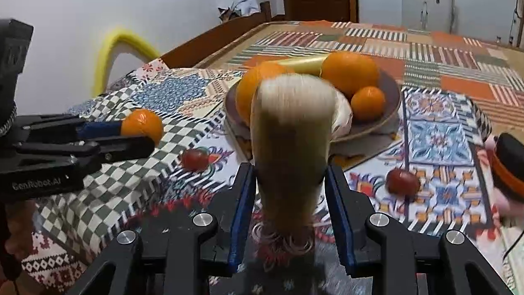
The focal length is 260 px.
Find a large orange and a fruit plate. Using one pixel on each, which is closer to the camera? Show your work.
Large orange: at (266, 70), depth ≈ 21.4 cm
Fruit plate: at (388, 85), depth ≈ 27.6 cm
Compare the depths: 21.4 < 27.6
Closer: large orange
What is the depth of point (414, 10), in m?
1.51
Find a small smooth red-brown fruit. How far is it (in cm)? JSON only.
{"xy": [402, 183], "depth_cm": 17.2}
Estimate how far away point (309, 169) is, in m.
0.10
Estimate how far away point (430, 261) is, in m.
0.06
